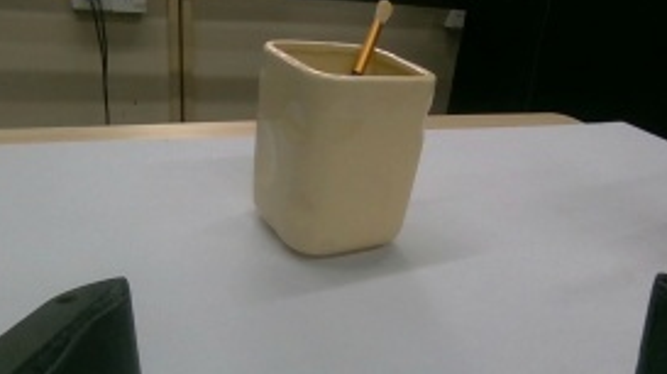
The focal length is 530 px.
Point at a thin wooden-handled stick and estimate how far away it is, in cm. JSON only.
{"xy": [372, 35], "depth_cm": 33.2}
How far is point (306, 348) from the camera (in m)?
0.253
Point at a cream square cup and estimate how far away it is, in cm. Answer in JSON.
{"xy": [343, 145], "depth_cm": 27.9}
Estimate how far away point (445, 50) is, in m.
1.865
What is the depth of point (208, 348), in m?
0.244
